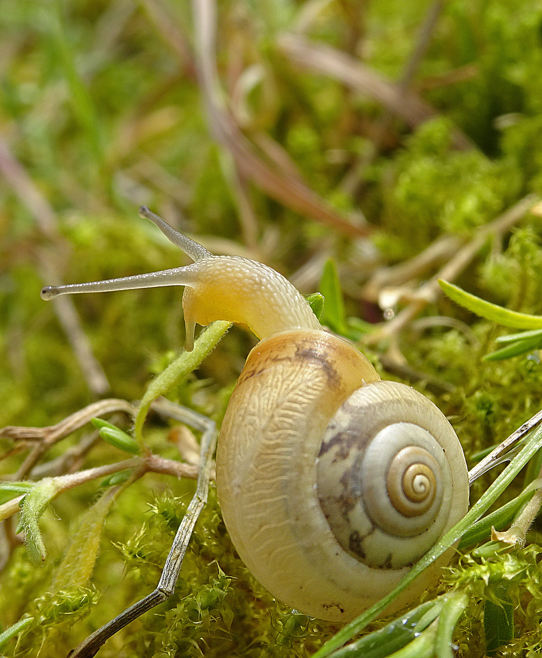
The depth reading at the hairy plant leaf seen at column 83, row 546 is 0.034 metres.
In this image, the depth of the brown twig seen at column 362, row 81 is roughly 0.057 metres.
